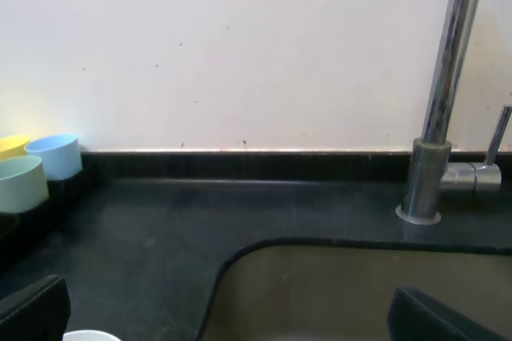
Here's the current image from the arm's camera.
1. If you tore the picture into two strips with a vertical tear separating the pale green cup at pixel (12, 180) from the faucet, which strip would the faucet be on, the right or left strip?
right
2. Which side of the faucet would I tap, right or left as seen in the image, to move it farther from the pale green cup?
left
